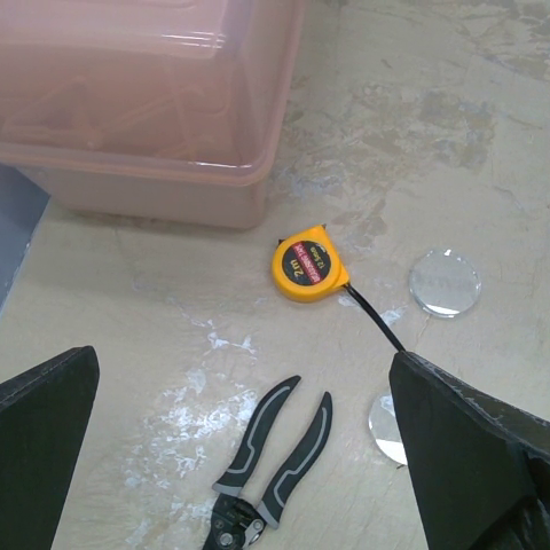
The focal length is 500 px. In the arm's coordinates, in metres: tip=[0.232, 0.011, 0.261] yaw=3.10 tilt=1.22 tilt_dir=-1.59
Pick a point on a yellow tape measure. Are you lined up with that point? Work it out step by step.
Yellow tape measure: pixel (309, 274)
Spot straight below the gripper: (275, 429)
Error right in the picture ≈ 0.030 m
Error up in the picture ≈ 0.120 m
Picture right, in the arm's axes = (cos(yaw), sin(yaw)) = (cos(3.10), sin(3.10)) = (-0.999, 0.042)
Picture up, in the arm's axes = (-sin(yaw), cos(yaw)) = (-0.042, -0.999)
Move = error right × picture right + error up × picture up = 0.030 × (-0.999, 0.042) + 0.120 × (-0.042, -0.999) = (-0.035, -0.119) m
New position = tip + move = (0.232, 0.011) + (-0.035, -0.119) = (0.197, -0.108) m
Length of the move = √((-0.035)² + (-0.119)²) = 0.124 m
Lined up (within 0.02 m)? 0.124 ≥ 0.02, so no
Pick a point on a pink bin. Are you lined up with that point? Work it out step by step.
Pink bin: pixel (120, 94)
Spot straight below the gripper: (275, 429)
Error right in the picture ≈ -0.082 m
Error up in the picture ≈ 0.173 m
Picture right, in the arm's axes = (cos(yaw), sin(yaw)) = (cos(3.10), sin(3.10)) = (-0.999, 0.042)
Picture up, in the arm's axes = (-sin(yaw), cos(yaw)) = (-0.042, -0.999)
Move = error right × picture right + error up × picture up = -0.082 × (-0.999, 0.042) + 0.173 × (-0.042, -0.999) = (0.075, -0.176) m
New position = tip + move = (0.232, 0.011) + (0.075, -0.176) = (0.307, -0.165) m
Length of the move = √(0.075² + (-0.176)²) = 0.191 m
Lined up (within 0.02 m)? 0.191 ≥ 0.02, so no
